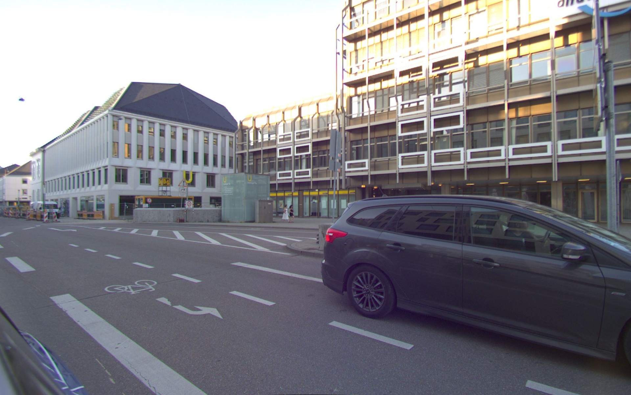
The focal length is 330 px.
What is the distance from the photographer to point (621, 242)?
103 inches

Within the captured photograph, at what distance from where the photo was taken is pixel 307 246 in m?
9.38

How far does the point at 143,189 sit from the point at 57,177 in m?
28.7

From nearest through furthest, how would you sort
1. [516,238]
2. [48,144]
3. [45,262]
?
[516,238]
[45,262]
[48,144]

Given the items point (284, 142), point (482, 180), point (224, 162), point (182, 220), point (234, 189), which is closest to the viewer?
point (482, 180)

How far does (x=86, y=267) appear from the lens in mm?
7359

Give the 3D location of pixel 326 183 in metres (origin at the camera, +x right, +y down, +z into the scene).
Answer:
(1.66, -1.36, 34.41)

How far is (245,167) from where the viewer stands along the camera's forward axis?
43.4 metres

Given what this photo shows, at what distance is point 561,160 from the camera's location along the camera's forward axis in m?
19.6

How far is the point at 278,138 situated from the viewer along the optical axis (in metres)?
37.4

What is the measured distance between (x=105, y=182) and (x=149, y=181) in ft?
25.2

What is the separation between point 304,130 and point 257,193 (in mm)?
11470

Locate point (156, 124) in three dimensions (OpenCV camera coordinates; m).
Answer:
(-21.05, -9.51, 44.81)

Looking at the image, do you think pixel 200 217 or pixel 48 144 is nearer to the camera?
pixel 200 217

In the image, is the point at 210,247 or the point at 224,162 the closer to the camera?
the point at 210,247

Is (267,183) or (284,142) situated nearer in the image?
(267,183)

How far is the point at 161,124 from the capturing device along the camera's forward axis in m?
45.3

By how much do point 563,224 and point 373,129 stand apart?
86.3 feet

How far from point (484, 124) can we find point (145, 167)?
39.8 metres

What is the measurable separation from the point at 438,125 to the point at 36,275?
2482 centimetres

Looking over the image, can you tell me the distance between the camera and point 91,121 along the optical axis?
47.1 m

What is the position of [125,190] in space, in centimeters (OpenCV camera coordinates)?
(-2358, -79, 4169)

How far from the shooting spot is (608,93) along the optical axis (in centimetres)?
660
